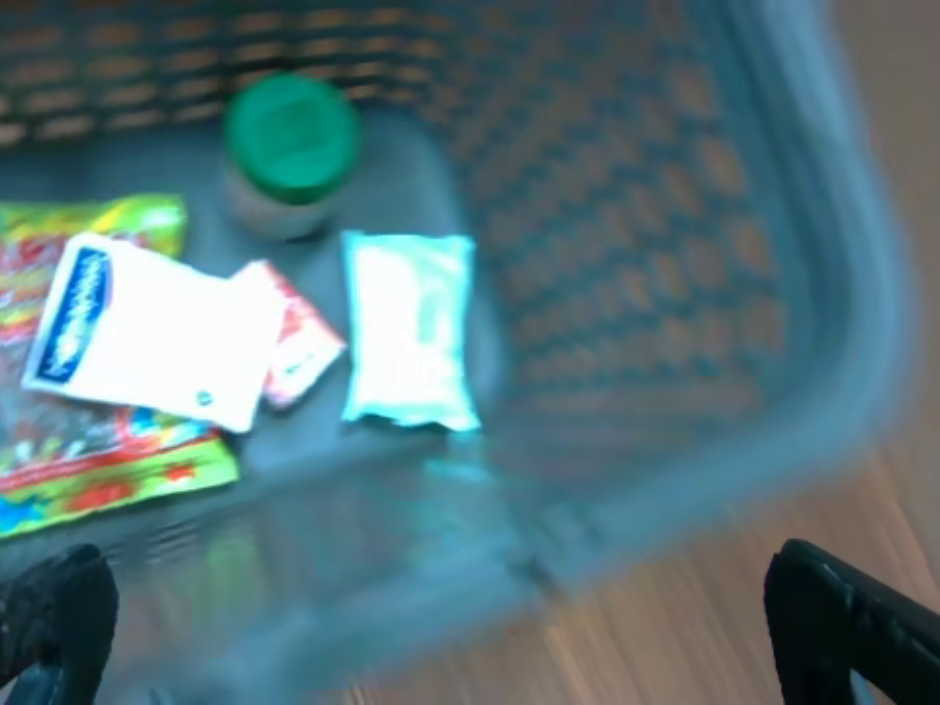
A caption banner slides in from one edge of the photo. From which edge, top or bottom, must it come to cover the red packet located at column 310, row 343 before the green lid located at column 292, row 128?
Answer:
bottom
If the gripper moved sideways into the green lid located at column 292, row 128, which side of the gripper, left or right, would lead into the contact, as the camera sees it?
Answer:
left
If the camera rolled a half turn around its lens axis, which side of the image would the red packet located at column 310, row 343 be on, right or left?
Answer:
right
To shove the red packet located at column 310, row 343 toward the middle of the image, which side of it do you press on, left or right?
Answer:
left
